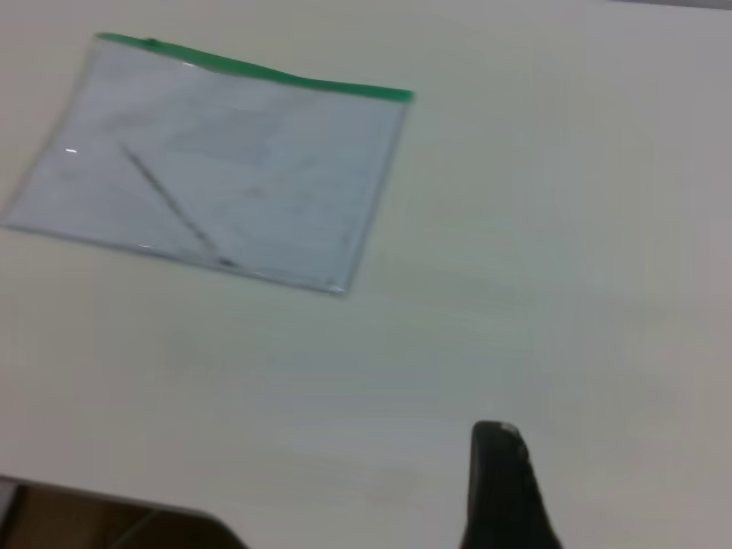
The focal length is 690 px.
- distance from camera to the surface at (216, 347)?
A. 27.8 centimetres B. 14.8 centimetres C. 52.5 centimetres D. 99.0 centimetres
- C. 52.5 centimetres
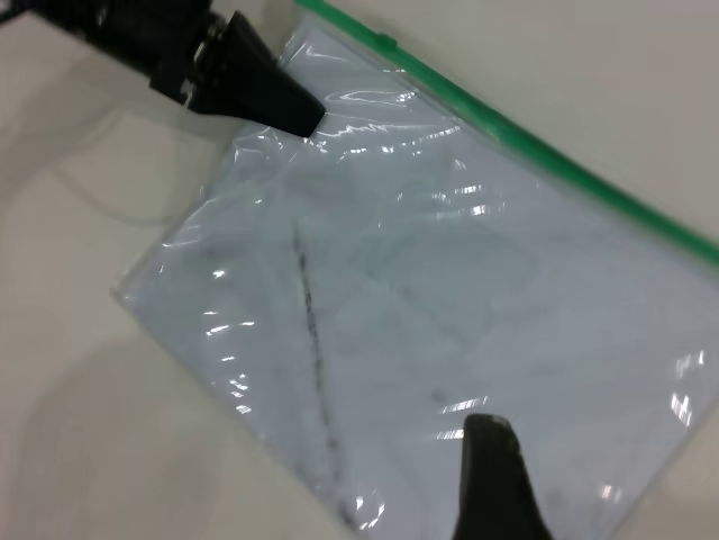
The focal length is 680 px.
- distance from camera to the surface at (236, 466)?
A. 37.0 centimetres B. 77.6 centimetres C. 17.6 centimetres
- A. 37.0 centimetres
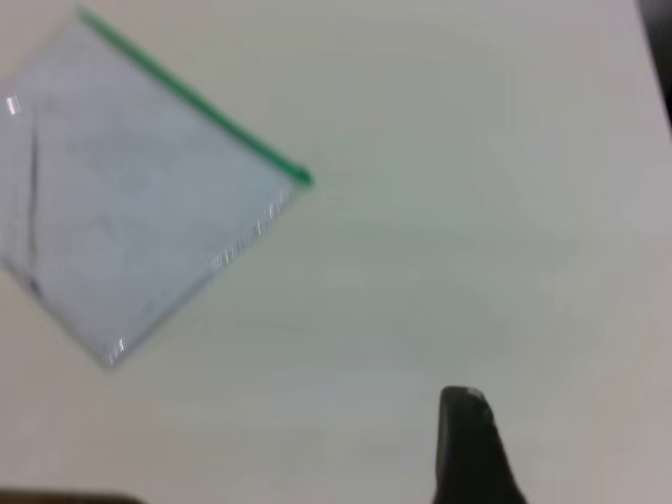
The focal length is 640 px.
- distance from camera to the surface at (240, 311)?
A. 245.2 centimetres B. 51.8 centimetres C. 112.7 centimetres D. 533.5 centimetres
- B. 51.8 centimetres
